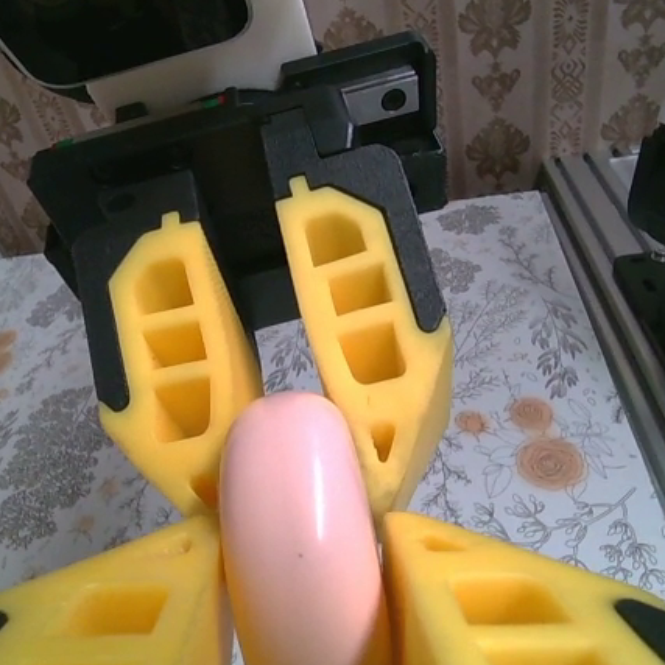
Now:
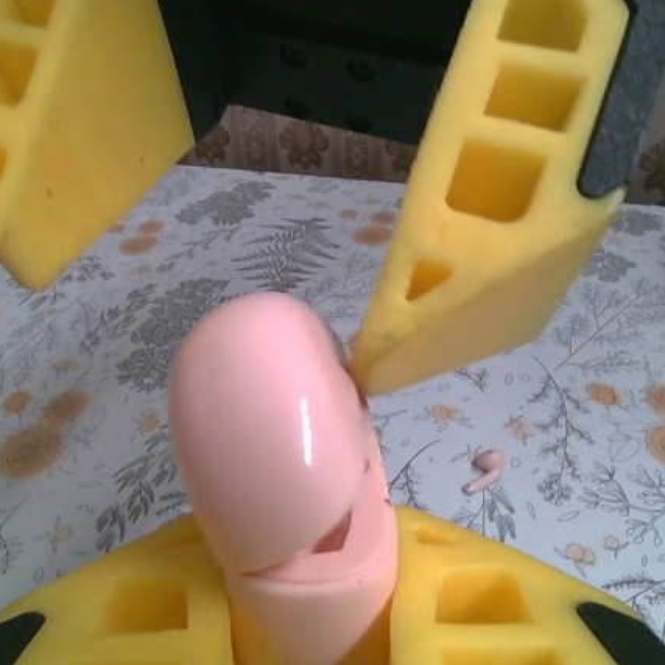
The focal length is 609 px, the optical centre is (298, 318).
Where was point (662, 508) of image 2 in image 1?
[541, 537]
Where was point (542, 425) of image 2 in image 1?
hidden
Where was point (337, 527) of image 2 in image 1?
moved
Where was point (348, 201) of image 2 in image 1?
hidden
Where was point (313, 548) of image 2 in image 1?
moved
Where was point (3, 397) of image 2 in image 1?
out of view
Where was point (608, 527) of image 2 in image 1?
hidden
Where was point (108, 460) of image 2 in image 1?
out of view
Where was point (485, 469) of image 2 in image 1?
hidden
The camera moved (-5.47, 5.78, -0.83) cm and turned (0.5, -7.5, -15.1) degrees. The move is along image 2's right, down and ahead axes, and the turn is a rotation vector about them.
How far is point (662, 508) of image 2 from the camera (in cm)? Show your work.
Same point in image 1: (541, 537)
Lens distortion: small
Corrected for the turn = (541, 537) rotated by (-0.5, 7.5, 15.1) degrees = (567, 626)
Parallax in y = 626 - 508 = 118 px
Pixels from centre = 626 - 318 = 308 px
Depth = (focal length * move down - pixels from centre * move ahead) / parallax = (609 * 5.78 - 308 * (-0.83)) / 118 = (3520.02 - (-255.64)) / 118 = 3775.66 / 118 = 32.0 cm
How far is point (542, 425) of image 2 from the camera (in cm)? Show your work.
Same point in image 1: hidden, so can't triangulate
Estimated depth: about 37.4 cm
